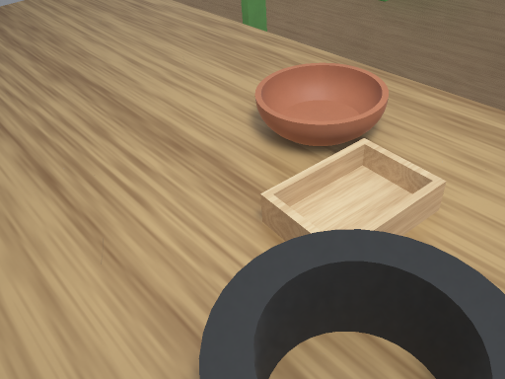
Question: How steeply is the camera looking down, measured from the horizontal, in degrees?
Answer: 39

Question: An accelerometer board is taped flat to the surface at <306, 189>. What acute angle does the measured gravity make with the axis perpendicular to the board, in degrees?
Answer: 90

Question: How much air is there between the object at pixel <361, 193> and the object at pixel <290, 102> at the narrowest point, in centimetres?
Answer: 1.0

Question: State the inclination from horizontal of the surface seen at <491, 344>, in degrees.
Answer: 1

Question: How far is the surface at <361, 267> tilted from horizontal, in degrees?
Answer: 90

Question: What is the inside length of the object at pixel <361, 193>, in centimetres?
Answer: 7.5

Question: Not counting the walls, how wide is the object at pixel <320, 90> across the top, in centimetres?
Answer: 8.7

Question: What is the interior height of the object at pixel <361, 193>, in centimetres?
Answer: 1.7

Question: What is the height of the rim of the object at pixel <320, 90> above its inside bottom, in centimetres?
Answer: 2.5

